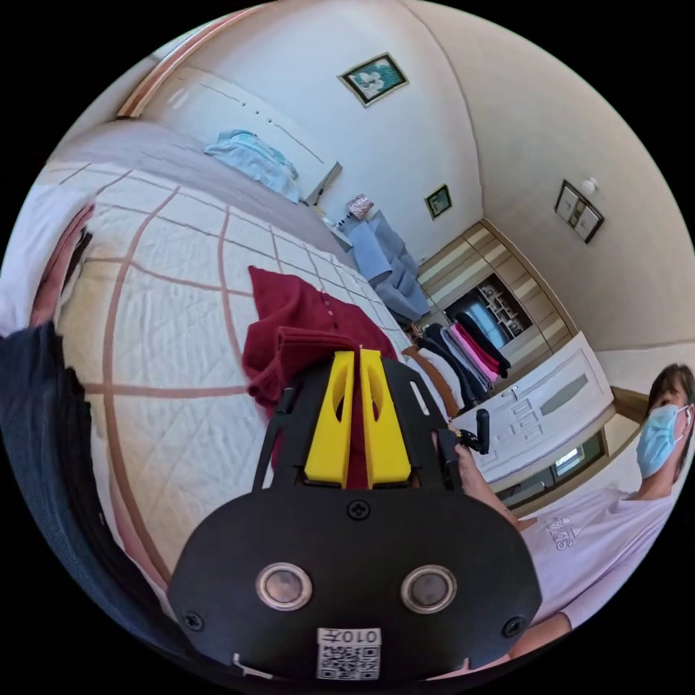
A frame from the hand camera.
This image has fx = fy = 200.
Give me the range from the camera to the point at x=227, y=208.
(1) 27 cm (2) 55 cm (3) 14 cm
(2)
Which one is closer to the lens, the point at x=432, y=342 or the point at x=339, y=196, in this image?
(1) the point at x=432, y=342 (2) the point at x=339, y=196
(1)
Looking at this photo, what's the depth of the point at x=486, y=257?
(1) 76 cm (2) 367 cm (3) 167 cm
(2)
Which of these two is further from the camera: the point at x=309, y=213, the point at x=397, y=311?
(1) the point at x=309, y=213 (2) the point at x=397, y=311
(2)
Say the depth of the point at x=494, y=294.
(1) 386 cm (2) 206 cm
(1)
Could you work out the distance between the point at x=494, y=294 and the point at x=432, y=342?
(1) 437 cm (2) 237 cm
(1)
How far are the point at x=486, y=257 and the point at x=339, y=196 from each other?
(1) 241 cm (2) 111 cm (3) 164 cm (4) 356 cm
(4)
